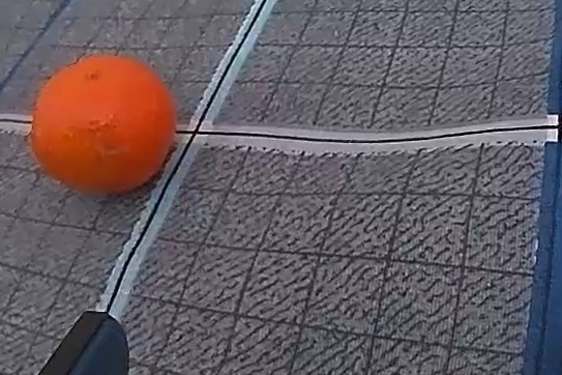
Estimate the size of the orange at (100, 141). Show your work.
True size ~ 3.8 cm
Opposite edges: (94, 194), (112, 55)
Size in pixels = sqrt((112 - 94)**2 + (194 - 55)**2) = 140 px
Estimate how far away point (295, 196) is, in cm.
16.1
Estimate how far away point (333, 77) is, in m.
0.187
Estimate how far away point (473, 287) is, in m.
0.133
